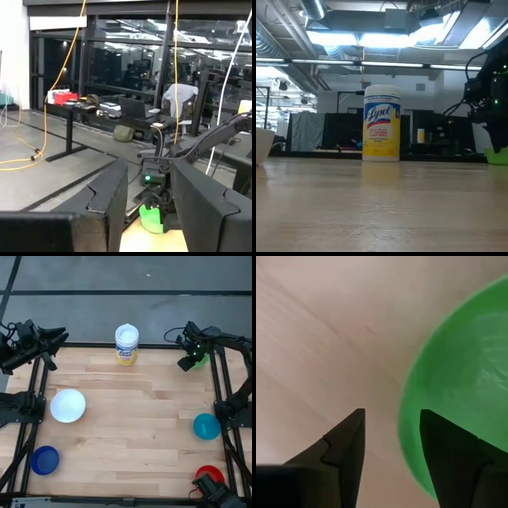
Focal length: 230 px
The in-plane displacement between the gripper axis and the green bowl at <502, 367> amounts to 2.6 inches right and 0.6 inches up.
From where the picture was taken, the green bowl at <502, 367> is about 5.2 inches away.
